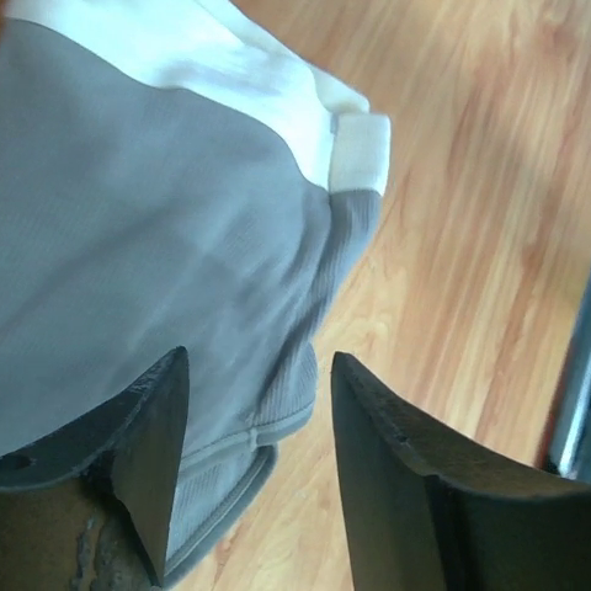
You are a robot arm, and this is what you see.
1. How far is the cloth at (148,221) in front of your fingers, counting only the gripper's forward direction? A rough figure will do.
Close to 4 cm.
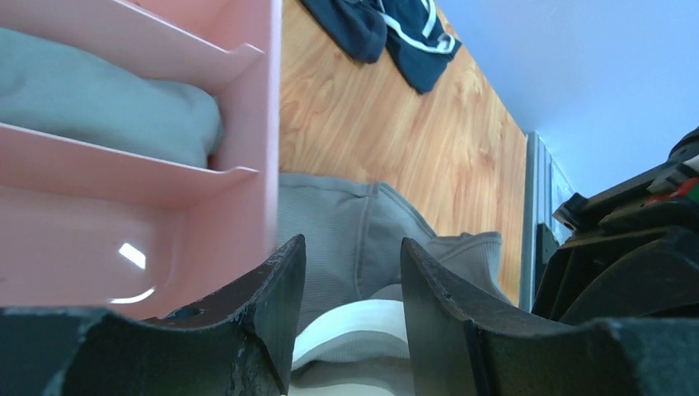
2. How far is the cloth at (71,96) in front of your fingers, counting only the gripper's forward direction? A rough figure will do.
Close to 4 cm.
